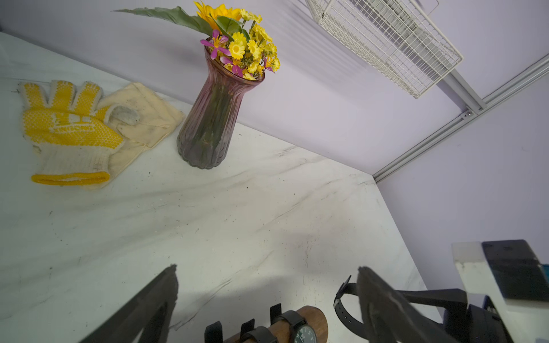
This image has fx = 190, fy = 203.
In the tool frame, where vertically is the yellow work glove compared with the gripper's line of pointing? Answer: up by 8 mm
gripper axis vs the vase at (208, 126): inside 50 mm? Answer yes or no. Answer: no
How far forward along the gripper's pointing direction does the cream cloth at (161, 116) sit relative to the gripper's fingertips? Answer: around 361 mm
